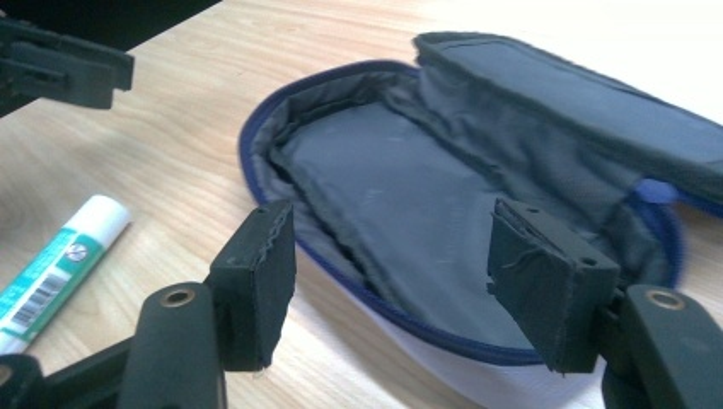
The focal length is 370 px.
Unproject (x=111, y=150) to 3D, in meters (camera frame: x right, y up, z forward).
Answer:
(-0.201, 0.043, 0.296)

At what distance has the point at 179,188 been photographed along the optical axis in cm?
25.4

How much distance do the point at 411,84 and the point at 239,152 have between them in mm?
131

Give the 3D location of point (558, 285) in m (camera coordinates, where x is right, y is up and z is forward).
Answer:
(0.037, -0.015, 0.070)

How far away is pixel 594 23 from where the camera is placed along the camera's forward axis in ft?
1.048

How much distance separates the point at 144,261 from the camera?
0.215 metres

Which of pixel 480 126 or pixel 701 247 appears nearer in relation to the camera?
pixel 701 247

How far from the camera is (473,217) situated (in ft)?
0.635

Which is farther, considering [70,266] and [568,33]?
[568,33]

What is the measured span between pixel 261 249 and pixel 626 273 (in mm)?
152

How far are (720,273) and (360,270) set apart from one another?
0.162 metres

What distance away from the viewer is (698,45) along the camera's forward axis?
10.91 inches

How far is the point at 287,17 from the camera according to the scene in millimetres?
423

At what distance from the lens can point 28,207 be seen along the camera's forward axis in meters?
0.264

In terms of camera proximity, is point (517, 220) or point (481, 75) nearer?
point (517, 220)

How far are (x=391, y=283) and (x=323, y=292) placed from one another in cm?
3.9

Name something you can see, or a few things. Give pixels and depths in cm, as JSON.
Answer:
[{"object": "glue stick", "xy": [58, 270], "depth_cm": 19.4}]

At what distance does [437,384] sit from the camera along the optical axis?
15.1cm
